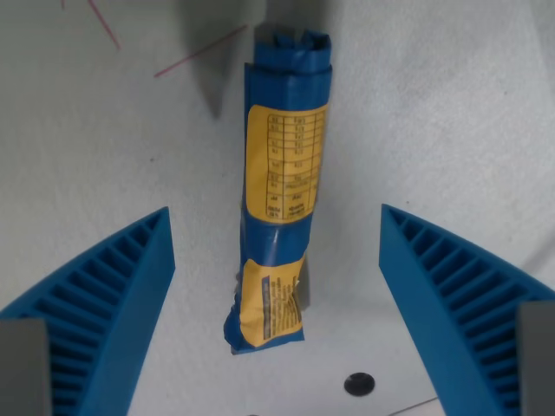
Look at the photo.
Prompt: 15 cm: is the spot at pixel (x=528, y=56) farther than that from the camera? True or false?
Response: True

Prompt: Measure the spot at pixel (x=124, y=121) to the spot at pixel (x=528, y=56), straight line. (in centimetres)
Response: 17.9 cm

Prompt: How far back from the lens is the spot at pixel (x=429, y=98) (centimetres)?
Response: 23.6 cm

